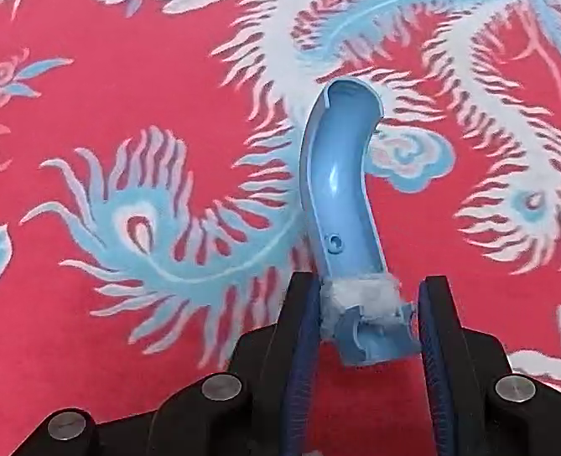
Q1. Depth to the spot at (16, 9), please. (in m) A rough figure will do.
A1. 0.23 metres

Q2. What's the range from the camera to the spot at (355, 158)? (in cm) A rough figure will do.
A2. 14 centimetres

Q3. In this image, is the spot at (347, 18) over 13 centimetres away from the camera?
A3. yep

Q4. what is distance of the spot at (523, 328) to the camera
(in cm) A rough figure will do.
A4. 17 centimetres

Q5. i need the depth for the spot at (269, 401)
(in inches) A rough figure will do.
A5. 3 inches

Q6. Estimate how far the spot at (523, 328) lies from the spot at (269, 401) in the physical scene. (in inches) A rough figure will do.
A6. 5 inches

